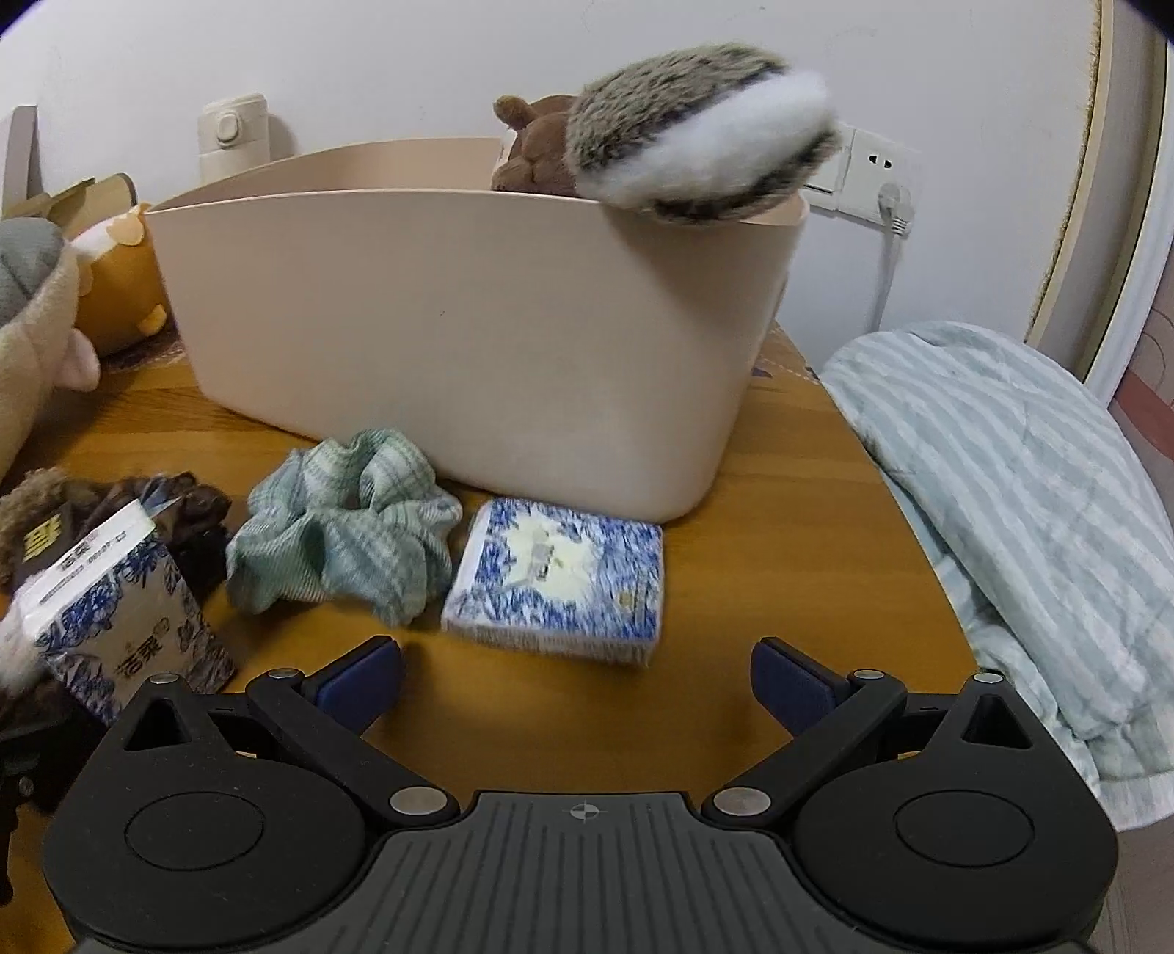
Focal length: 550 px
Prompt: Of right or left, which half of the picture lacks the wall socket?
Response: left

Prompt: In Hebrew reading order, which of the wall socket or the green scrunchie would be read last?
Response: the green scrunchie

Prompt: Moving from the brown squirrel plush to the green scrunchie, does the horizontal pixel coordinate increase?
Response: no

Prompt: Ranked by vertical place in the image, with rank 1 nearest the top edge, which of the blue tissue pack or the brown squirrel plush has the lower-numbered rank?
Response: the brown squirrel plush

